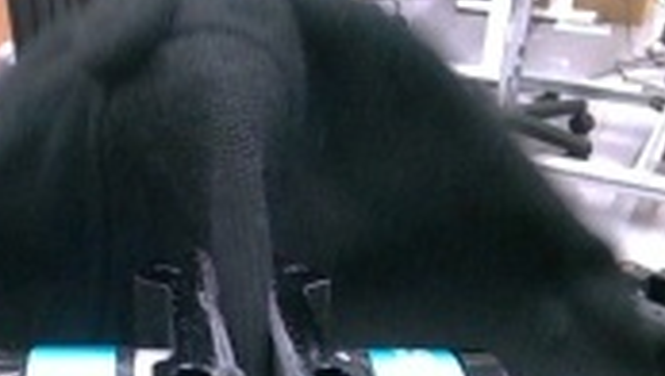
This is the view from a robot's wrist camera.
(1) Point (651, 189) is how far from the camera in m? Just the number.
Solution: 2.44
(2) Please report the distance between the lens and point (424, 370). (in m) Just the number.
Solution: 0.09
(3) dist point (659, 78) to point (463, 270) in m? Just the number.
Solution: 3.13
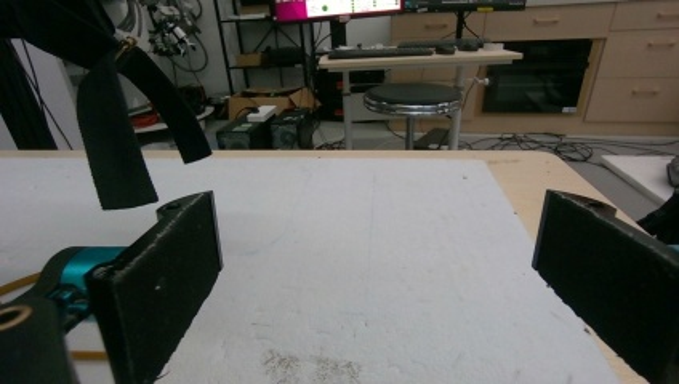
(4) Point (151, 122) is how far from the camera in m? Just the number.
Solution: 2.73
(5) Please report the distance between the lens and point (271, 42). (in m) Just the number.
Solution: 3.29
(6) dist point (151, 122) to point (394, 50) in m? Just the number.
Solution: 2.10
